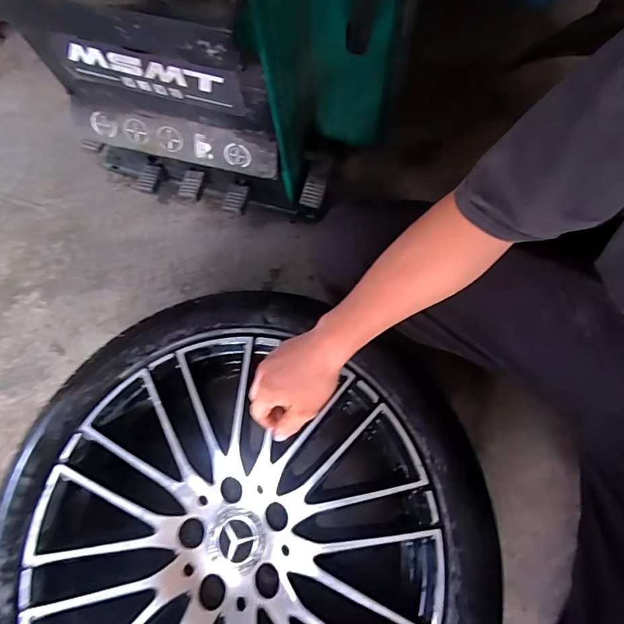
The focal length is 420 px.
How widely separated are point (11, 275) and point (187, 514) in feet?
2.009

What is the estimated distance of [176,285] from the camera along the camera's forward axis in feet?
2.672

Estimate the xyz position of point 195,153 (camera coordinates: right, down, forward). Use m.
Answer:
(-0.195, -0.270, 0.672)

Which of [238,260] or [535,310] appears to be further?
[238,260]

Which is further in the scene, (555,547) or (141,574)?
(555,547)

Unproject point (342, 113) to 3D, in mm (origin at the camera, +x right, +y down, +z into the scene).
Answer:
(55, -365, 715)

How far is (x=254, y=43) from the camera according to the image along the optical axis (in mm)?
442

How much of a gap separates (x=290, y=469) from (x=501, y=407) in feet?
1.352

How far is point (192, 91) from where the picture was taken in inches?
22.08

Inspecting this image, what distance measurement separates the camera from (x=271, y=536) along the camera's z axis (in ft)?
1.845

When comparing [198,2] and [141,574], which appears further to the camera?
[141,574]

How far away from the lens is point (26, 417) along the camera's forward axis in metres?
0.786

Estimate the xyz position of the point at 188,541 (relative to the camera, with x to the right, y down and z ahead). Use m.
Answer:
(-0.150, 0.268, 0.563)

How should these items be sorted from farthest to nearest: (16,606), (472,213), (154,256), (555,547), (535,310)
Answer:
(154,256) > (555,547) > (16,606) > (535,310) > (472,213)

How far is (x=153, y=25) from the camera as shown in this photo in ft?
1.314

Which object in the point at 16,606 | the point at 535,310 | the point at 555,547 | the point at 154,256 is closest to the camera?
the point at 535,310

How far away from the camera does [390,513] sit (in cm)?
57.3

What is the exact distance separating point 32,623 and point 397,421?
1.527 ft

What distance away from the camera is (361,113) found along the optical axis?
70.7 cm

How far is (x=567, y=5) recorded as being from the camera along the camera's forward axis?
0.846m

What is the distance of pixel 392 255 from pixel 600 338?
21.4 centimetres

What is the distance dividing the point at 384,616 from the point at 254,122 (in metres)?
0.640

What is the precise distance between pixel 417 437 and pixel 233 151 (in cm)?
50.1
